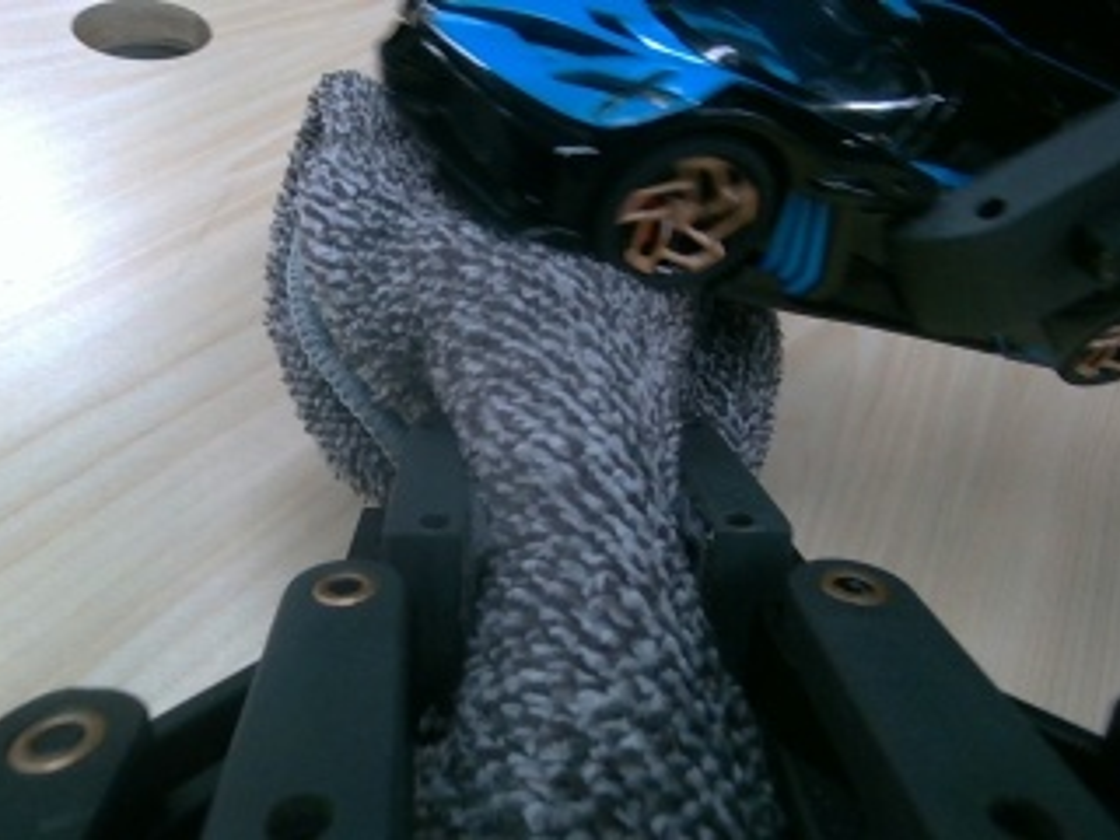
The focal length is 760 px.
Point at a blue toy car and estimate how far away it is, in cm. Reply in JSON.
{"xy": [708, 138], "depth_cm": 8.7}
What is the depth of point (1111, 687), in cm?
18.1
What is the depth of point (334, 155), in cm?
10.3
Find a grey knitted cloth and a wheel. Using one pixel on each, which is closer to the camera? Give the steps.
Grey knitted cloth: at (659, 764), depth ≈ 5.6 cm
Wheel: at (687, 218), depth ≈ 9.1 cm
Comparison: 5.6 < 9.1
Closer: grey knitted cloth
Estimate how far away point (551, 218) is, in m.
0.088
